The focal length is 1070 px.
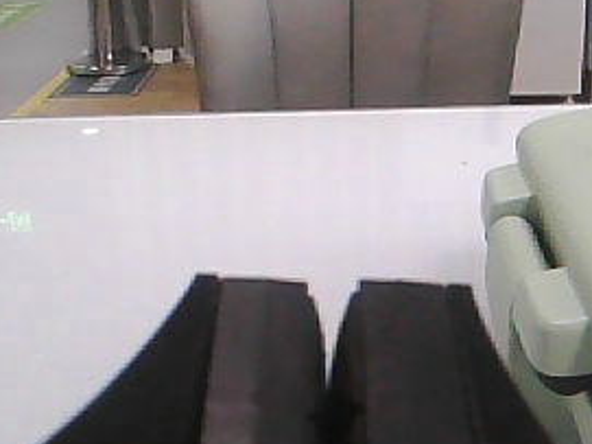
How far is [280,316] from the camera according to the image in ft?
0.347

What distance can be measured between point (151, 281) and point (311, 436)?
22.10 inches

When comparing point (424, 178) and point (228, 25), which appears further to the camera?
point (228, 25)

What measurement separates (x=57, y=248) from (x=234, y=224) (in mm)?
114

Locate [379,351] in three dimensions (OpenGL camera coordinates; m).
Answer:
(0.008, -0.012, -0.099)

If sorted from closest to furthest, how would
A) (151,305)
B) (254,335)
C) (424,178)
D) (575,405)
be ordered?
(254,335)
(575,405)
(151,305)
(424,178)

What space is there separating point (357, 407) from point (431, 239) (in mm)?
598

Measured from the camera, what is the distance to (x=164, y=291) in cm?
63.0

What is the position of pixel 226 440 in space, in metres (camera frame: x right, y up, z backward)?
(-0.005, -0.017, -0.086)

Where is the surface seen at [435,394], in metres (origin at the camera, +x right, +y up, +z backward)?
(0.012, -0.015, -0.094)

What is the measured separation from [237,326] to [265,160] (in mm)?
728

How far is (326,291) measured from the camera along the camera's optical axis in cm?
61.7

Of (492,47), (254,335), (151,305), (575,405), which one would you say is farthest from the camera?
(492,47)

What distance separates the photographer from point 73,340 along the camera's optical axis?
580 mm

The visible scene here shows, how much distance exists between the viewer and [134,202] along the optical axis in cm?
76.2

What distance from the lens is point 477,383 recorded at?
9.7cm

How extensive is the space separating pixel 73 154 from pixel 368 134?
23.8cm

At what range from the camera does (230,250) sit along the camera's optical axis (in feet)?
2.224

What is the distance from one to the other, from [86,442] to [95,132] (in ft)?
2.790

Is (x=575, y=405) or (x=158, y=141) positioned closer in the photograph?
(x=575, y=405)

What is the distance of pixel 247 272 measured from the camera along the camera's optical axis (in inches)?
25.49

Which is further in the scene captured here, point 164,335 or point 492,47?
point 492,47

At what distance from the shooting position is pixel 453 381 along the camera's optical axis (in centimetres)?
9.7
